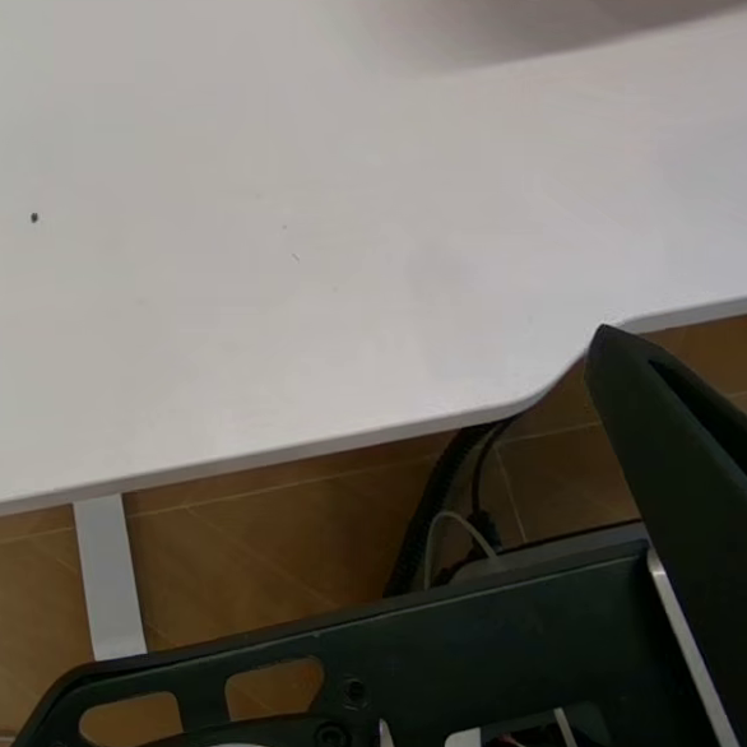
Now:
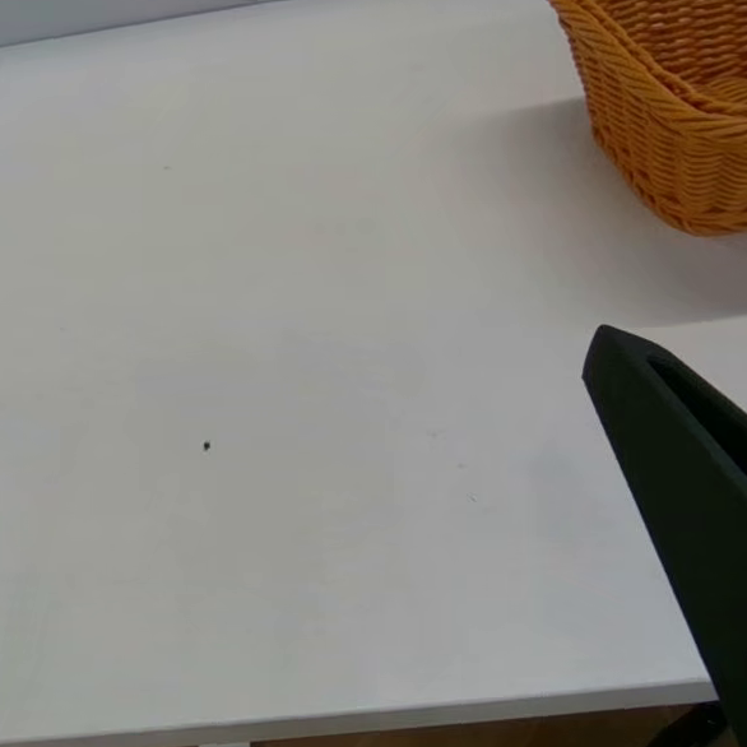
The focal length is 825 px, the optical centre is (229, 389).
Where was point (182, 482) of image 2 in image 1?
[20, 258]
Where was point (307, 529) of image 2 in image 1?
[147, 296]
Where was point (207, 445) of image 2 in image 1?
[40, 217]
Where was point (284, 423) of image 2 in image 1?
[117, 189]
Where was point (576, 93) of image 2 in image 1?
out of view
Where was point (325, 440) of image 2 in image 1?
[159, 204]
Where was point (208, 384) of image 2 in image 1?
[35, 150]
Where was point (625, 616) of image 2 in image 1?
[430, 354]
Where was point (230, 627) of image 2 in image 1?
[81, 396]
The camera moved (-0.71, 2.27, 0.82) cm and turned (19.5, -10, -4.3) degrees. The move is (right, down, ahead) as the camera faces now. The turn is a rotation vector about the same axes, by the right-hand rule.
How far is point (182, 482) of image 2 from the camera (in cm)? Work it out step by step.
Same point in image 1: (20, 258)
Lens distortion: small
With the camera's turn undone = (20, 258) rotated by (-19.5, 10, 4.3) degrees = (169, 532)
Shift in y = 532 - 482 = 50 px
Pixels from centre = 532 - 389 = 143 px
Depth = (focal length * move down - pixels from centre * move ahead) / shift = (825 * 2.27 - 143 * 0.82) / 50 = (1872.75 - 117.26) / 50 = 1755.49 / 50 = 35.1 cm
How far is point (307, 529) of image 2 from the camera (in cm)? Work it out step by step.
Same point in image 1: (147, 296)
Lens distortion: small
With the camera's turn undone = (147, 296) rotated by (-19.5, 10, 4.3) degrees = (289, 580)
Shift in y = 580 - 529 = 51 px
Pixels from centre = 580 - 389 = 191 px
Depth = (focal length * move down - pixels from centre * move ahead) / shift = (825 * 2.27 - 191 * 0.82) / 51 = (1872.75 - 156.62) / 51 = 1716.13 / 51 = 33.6 cm
